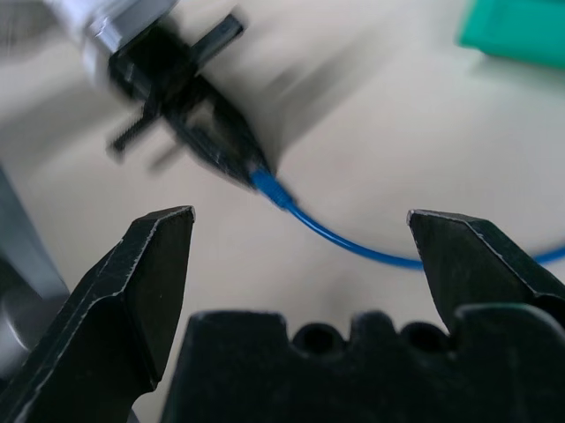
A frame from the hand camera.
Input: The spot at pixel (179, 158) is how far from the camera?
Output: 25.0 centimeters
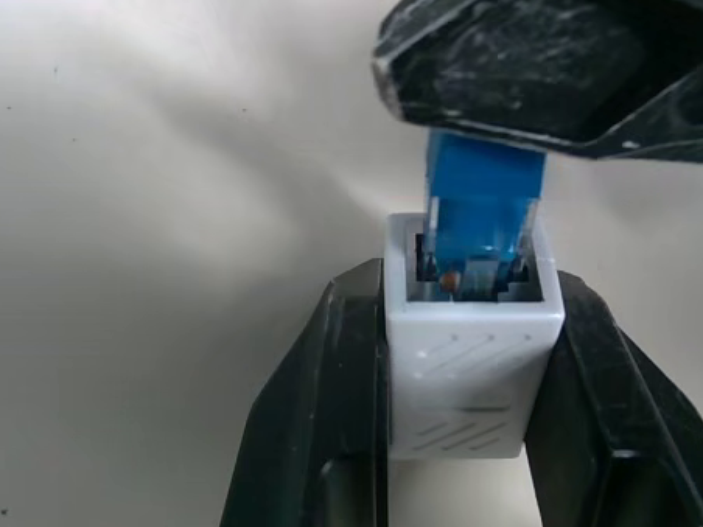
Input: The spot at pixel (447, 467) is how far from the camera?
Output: 9.2 centimeters
